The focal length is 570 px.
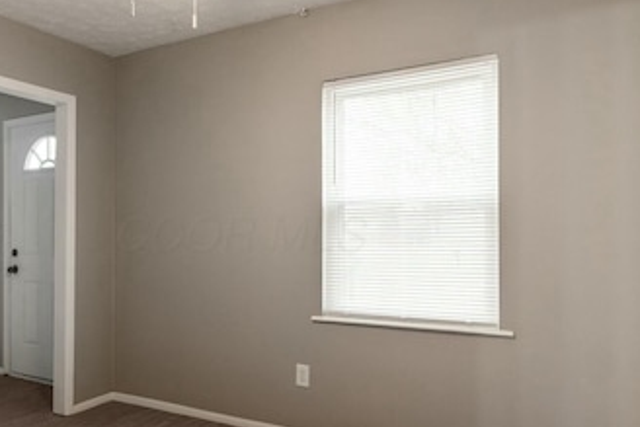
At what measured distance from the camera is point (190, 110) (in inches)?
153

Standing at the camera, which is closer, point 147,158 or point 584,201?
point 584,201

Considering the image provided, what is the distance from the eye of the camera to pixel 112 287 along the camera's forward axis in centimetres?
413

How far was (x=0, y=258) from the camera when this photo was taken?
190 inches

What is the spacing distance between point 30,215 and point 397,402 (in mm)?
3449

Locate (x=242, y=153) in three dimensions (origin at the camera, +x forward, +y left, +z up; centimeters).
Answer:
(368, 52, 39)

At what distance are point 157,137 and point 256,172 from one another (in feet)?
2.97

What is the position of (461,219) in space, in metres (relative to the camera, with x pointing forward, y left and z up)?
(3.09, -0.71, -0.04)

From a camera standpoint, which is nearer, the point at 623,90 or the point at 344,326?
the point at 623,90

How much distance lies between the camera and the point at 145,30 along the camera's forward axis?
3696mm

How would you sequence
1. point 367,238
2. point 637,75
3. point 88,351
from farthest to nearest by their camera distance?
point 88,351 > point 367,238 > point 637,75

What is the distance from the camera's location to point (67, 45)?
3818 millimetres

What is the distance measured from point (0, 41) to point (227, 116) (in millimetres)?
1495

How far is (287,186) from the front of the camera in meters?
3.53

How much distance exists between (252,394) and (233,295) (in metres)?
0.65

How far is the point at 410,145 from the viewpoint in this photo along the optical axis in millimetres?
3223

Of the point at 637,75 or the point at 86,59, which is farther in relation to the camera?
the point at 86,59

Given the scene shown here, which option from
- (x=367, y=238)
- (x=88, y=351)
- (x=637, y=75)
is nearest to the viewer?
(x=637, y=75)

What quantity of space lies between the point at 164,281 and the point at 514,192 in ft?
7.72

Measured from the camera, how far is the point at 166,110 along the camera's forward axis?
3.98 meters

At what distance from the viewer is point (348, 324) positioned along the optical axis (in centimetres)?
332

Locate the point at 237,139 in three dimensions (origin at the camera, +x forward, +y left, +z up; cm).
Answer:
(370, 56, 49)

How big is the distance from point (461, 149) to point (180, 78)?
2.01 metres
